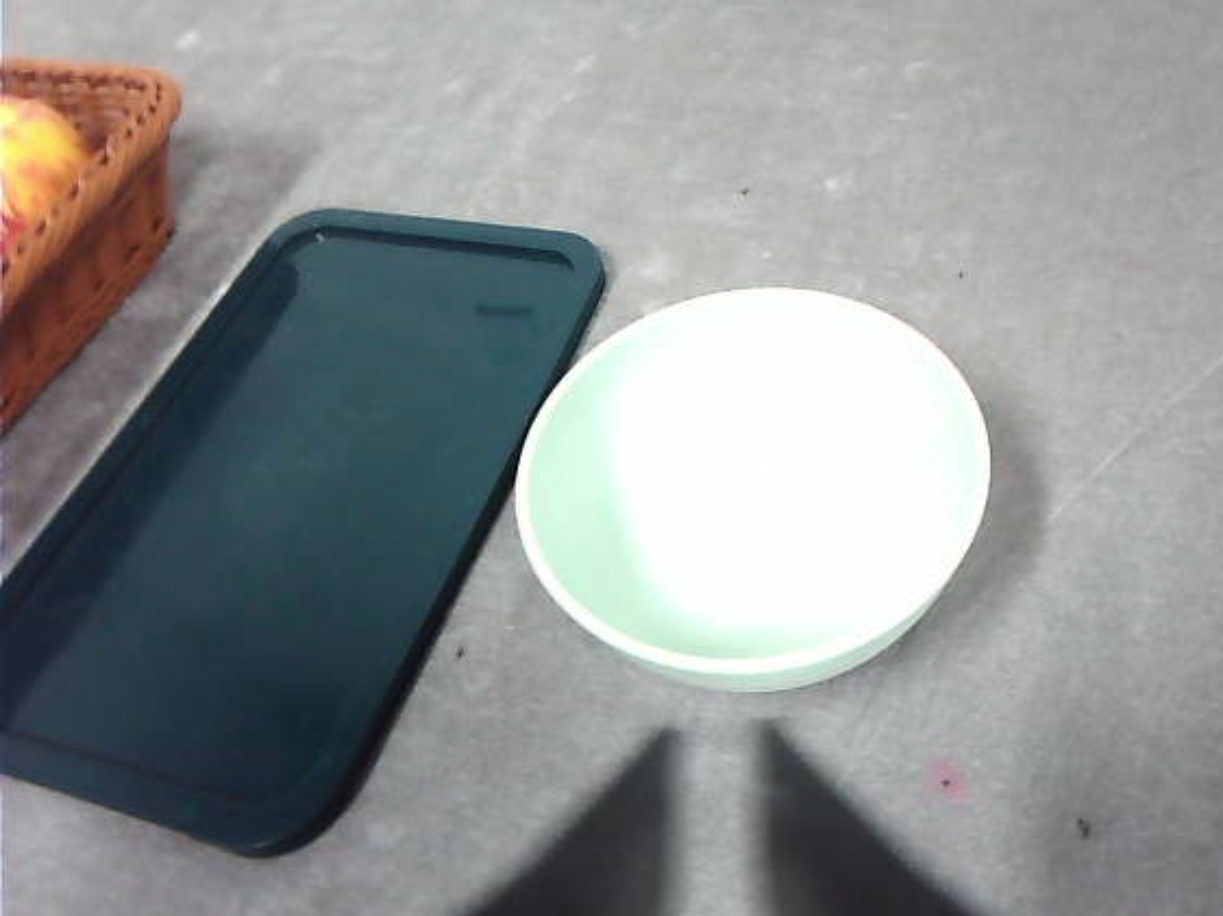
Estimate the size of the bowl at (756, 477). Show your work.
Real size ~ 13.4 cm
Opposite edges: (570, 372), (938, 593)
Apparent size = sqrt((938 - 570)**2 + (593 - 372)**2) = 429 px
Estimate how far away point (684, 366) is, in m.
0.338
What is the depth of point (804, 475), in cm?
34.7
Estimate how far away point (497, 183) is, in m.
0.457
